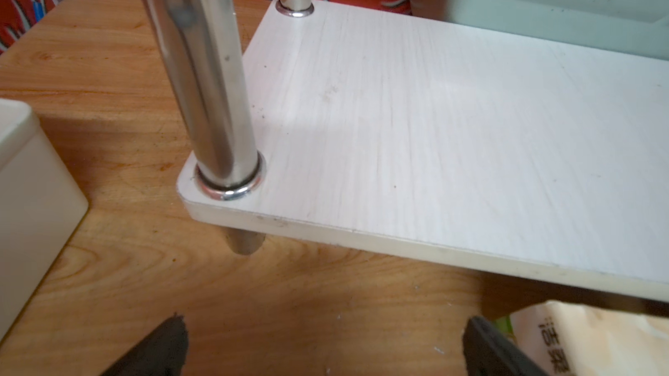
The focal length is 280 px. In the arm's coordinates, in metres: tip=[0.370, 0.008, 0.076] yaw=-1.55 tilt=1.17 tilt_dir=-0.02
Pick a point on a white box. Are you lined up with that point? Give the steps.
White box: at (1, 202)
Going straight down, the gripper lands at: (309, 360)
Gap right in the image ≈ -0.138 m
Gap up in the image ≈ 0.046 m
Image right, in the arm's axes = (cos(yaw), sin(yaw)) = (cos(-1.55), sin(-1.55)) = (0.021, -1.000)
Image up, in the arm's axes = (-sin(yaw), cos(yaw)) = (1.000, 0.021)
Move = gap right × image right + gap up × image up = -0.138 × (0.021, -1.000) + 0.046 × (1.000, 0.021) = (0.043, 0.139) m
New position = tip + move = (0.370, 0.008) + (0.043, 0.139) = (0.413, 0.147) m
Distance to move = √(0.043² + 0.139²) = 0.145 m
Lined up (within 0.02 m)? 0.145 ≥ 0.02, so no
